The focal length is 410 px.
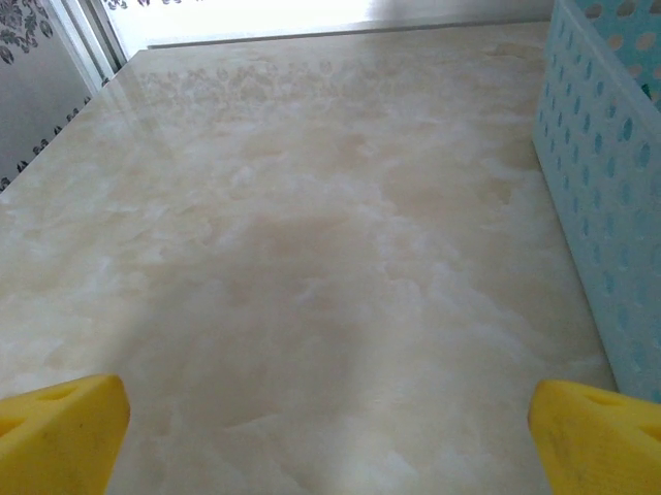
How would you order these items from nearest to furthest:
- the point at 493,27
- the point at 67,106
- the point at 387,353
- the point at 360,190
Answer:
1. the point at 387,353
2. the point at 360,190
3. the point at 493,27
4. the point at 67,106

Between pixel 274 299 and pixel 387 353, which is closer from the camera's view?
pixel 387 353

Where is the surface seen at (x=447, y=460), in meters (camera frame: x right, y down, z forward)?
(0.042, 0.071, 0.137)

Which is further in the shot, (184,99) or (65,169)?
(184,99)

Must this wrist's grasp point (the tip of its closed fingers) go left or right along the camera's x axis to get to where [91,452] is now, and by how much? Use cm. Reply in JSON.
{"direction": "left", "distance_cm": 4.8}

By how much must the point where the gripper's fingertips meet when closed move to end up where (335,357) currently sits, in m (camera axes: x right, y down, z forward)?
(0.004, 0.010, 0.074)

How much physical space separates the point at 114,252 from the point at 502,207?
21.3 centimetres

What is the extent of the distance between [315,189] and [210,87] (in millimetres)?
179

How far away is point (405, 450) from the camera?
5.54 inches

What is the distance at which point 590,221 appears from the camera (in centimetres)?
16.1

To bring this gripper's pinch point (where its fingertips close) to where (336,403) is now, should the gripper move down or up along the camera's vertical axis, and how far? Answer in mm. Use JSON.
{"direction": "down", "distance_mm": 24}

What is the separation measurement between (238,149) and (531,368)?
220 mm

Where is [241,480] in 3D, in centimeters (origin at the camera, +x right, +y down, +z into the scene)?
(-2.9, 8.0, 14.0)

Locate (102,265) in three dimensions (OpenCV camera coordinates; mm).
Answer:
(-120, 8, 219)

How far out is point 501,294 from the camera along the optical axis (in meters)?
0.178

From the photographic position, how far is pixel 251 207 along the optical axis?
237 millimetres

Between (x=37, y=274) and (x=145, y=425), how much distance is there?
12.1cm

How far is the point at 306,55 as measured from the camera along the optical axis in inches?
14.61

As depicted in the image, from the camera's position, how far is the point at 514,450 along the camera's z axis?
137 millimetres

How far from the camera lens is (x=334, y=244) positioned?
8.24 inches

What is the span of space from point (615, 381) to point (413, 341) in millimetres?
73

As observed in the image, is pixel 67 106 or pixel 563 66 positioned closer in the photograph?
pixel 563 66

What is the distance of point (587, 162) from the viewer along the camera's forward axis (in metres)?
0.162

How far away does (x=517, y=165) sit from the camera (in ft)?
0.769

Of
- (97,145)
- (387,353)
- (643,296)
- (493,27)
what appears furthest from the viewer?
(493,27)

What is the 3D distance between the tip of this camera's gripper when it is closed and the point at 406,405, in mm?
69

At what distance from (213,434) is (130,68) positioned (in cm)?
38.4
